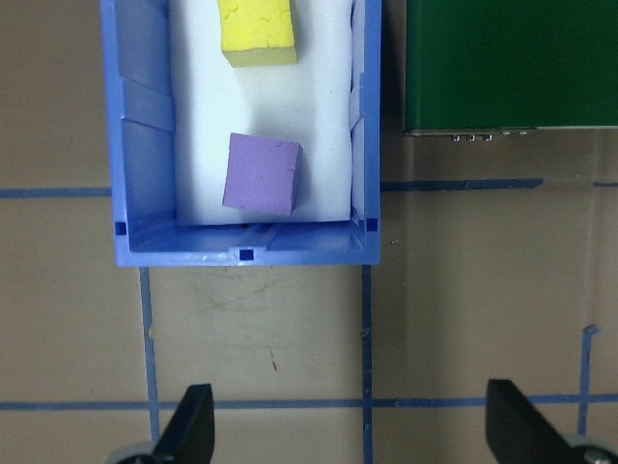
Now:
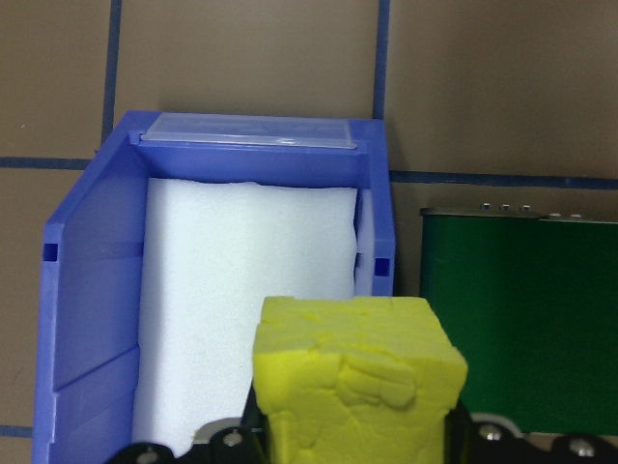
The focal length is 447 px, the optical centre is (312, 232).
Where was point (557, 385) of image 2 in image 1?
[519, 87]
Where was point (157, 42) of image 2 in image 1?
out of view
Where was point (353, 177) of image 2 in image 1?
out of view
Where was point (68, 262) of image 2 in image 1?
out of view
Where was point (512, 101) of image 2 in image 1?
out of view
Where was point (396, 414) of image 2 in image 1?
out of view
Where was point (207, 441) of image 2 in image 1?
on the gripper
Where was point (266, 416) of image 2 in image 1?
on the gripper
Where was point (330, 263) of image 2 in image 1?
[329, 14]
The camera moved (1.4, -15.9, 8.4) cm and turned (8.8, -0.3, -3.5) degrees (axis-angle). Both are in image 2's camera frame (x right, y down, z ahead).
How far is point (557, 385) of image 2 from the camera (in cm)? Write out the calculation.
Same point in image 1: (519, 87)
Lens distortion: small
With the camera's turn undone = (519, 87) rotated by (-8.8, 0.3, 3.5) degrees = (521, 172)
Shift in y = 172 − 385 = -213 px
Pixels from centre = 172 − 232 = -60 px
Depth = (focal length × move down − pixels from centre × move ahead) ÷ shift = (447 × (-15.9) − (-60) × 8.4) ÷ (-213) = (-7107.3 − (-504)) ÷ (-213) = -6603.3 ÷ (-213) = 31.0 cm
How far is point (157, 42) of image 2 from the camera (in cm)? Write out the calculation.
Same point in image 1: out of view, so can't triangulate
Estimated depth ≈ 39.5 cm
